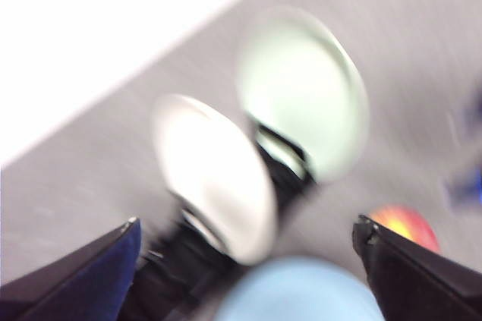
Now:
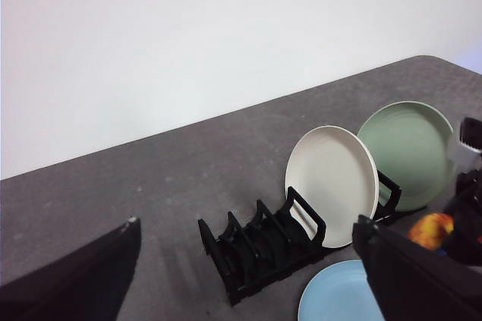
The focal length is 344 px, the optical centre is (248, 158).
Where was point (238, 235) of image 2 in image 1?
hidden
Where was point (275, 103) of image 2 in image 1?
[166, 64]
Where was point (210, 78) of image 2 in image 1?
[65, 61]
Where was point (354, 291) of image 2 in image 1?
[278, 304]
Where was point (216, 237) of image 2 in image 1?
hidden
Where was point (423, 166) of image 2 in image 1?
[332, 115]
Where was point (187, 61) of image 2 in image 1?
[20, 51]
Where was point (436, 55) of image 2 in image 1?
out of view
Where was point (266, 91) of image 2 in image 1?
[150, 52]
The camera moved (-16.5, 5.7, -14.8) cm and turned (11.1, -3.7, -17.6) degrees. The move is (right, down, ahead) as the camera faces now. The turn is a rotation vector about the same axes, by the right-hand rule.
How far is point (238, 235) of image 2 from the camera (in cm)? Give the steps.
Match in image 1: hidden, so can't triangulate
Depth by eye ~ 59.6 cm
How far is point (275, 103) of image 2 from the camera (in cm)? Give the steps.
Match in image 1: (166, 64)
Lens distortion: small
Without the rotation = (166, 64) rotated by (-11.1, 3.7, 17.6) degrees = (212, 117)
Parallax in x = 212 - 275 = -63 px
Pixels from centre = 212 - 248 = -36 px
Depth = (focal length * move right - pixels from centre * move ahead) / parallax = (344 * (-16.5) - (-36) * (-14.8)) / (-63) = (-5676 - 532.8) / (-63) = -6208.8 / (-63) = 98.6 cm
